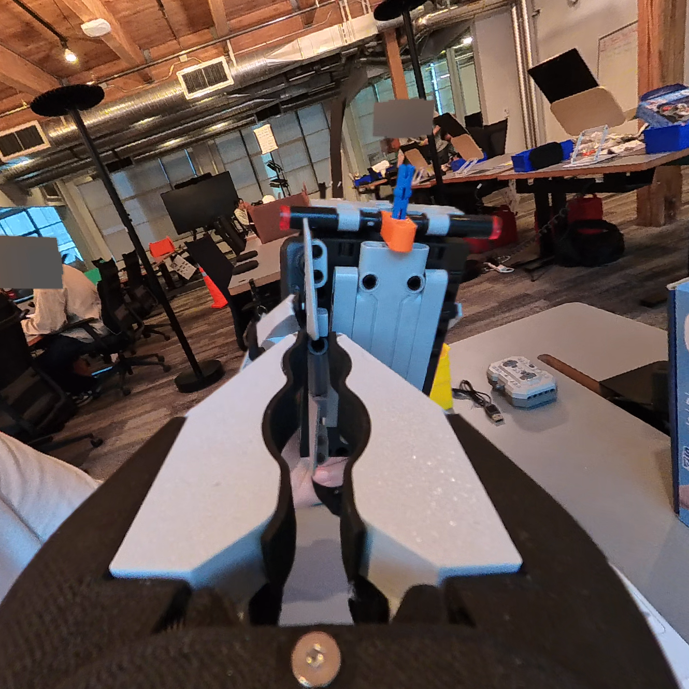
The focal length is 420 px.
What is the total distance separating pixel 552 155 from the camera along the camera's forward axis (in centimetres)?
261.2

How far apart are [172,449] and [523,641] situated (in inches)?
2.68

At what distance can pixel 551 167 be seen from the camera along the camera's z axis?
2556mm

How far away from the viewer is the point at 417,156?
461.3 cm

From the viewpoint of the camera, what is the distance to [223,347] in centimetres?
377.7

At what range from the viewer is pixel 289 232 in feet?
9.309

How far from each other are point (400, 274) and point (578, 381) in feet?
1.875

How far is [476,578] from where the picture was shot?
0.062 metres

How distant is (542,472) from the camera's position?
47.4cm

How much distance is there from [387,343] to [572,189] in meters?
2.719

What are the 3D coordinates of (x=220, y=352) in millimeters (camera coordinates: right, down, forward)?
(-1118, 85, 3663)

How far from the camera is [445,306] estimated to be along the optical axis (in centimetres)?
16.3

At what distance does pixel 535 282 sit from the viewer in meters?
2.961

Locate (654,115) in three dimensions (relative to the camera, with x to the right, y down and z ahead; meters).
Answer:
(1.369, -1.006, 2.001)

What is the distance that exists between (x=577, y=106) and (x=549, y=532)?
9.018 feet

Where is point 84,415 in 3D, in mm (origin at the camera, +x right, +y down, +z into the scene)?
(-2068, 570, 3171)
